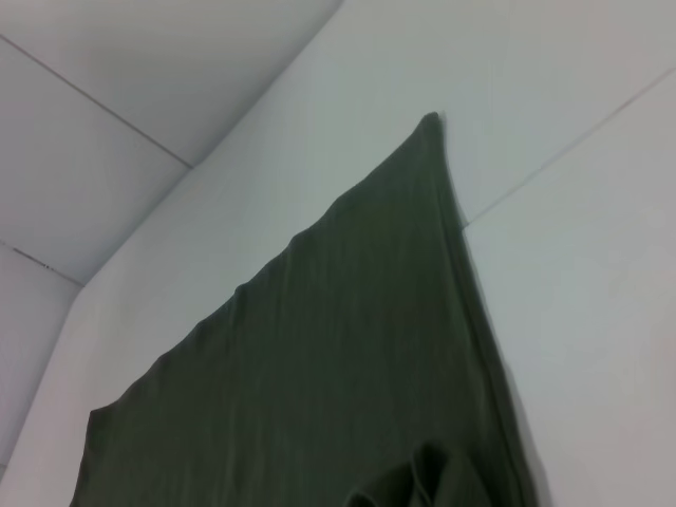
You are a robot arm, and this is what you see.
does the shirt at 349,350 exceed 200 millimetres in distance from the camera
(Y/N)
Y
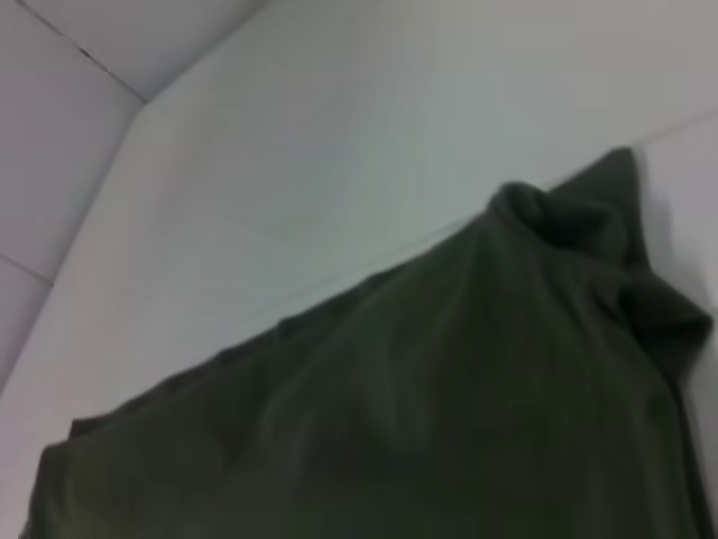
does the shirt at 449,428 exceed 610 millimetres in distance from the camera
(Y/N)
N
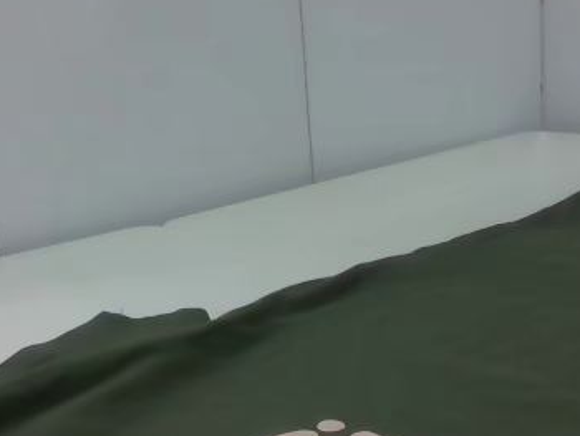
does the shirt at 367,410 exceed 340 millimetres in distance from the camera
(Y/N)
Y
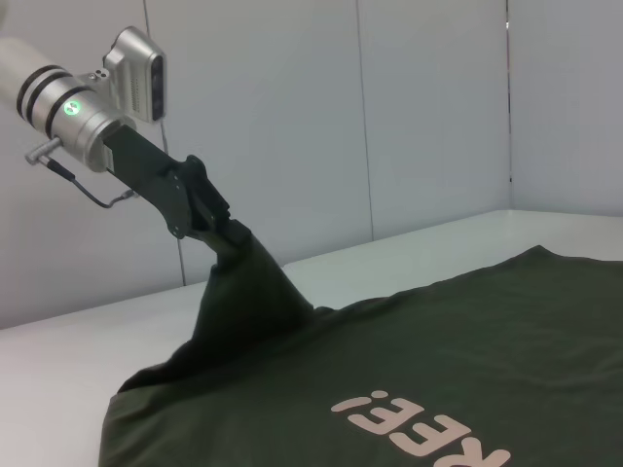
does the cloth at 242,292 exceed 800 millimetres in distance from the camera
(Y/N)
N
